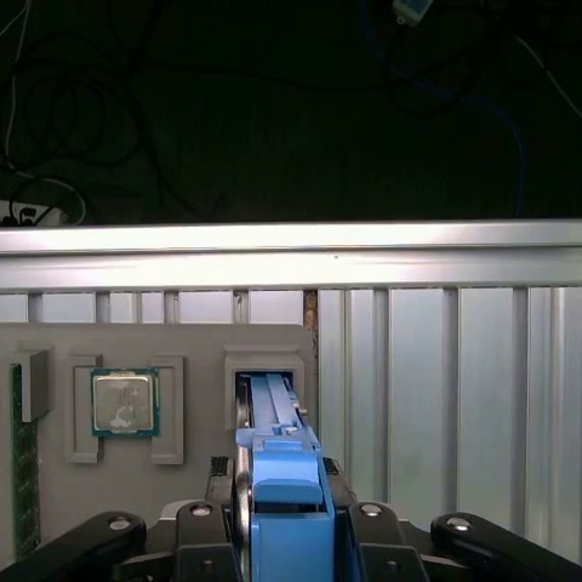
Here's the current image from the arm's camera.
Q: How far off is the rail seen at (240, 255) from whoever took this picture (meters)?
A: 0.276
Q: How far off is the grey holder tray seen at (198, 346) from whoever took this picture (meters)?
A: 0.268
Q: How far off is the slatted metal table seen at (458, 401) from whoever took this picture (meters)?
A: 0.276
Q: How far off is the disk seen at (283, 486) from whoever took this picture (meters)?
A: 0.114
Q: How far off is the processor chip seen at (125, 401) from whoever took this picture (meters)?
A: 0.257
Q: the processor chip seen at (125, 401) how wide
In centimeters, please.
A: 3.7
